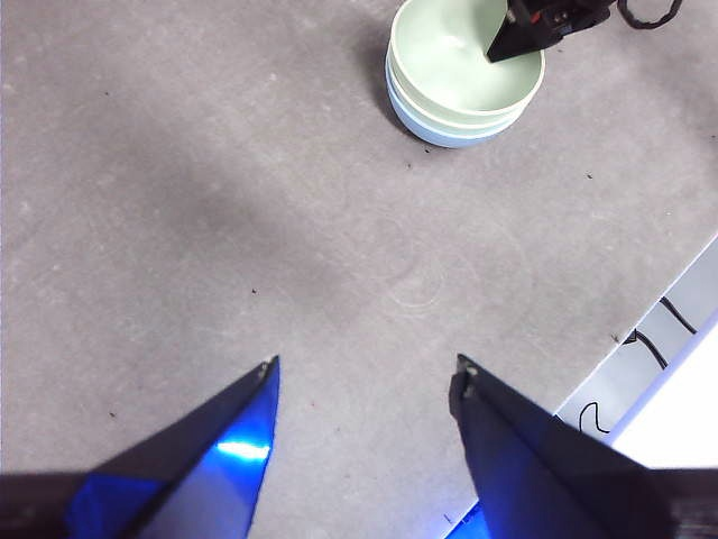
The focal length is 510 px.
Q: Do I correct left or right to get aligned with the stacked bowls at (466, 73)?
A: The answer is right.
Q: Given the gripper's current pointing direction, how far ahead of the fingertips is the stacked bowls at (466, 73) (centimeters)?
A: 42.7 centimeters more.
